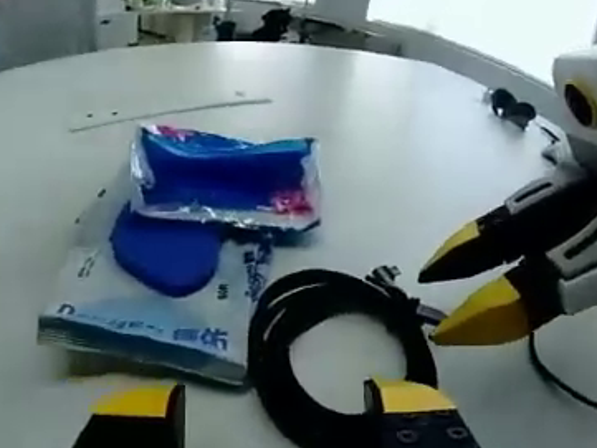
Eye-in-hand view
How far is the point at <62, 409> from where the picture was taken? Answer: Around 118 mm
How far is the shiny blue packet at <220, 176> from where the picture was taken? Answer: Around 246 mm
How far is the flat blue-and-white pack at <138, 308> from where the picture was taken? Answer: Around 169 mm
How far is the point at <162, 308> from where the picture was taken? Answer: Around 177 mm
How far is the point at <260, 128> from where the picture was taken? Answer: Around 415 mm
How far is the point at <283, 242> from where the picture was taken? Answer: Around 248 mm
